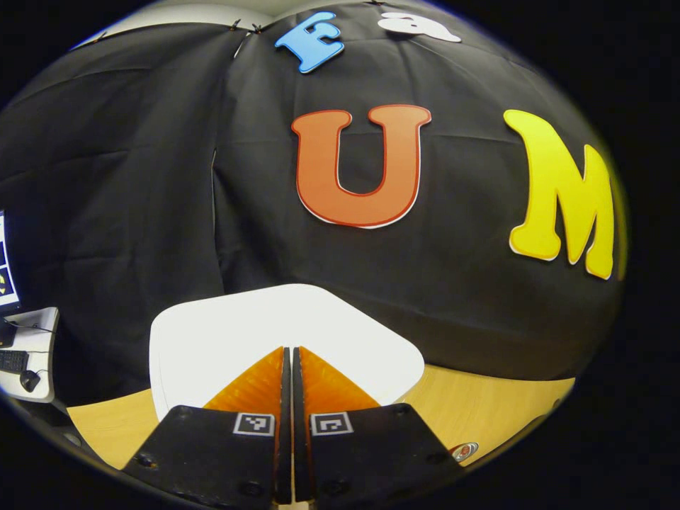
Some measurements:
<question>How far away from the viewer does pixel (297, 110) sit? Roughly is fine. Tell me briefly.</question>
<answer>Its depth is about 443 millimeters.</answer>
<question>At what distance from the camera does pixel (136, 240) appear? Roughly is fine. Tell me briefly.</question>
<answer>About 427 millimeters.</answer>
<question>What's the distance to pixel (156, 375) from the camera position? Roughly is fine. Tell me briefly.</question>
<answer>Pixel (156, 375) sits about 95 millimeters away.</answer>
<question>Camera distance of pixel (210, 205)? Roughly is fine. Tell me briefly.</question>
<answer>554 millimeters, roughly.</answer>
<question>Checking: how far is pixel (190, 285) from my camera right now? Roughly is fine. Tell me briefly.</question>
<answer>It's roughly 558 millimeters from the lens.</answer>
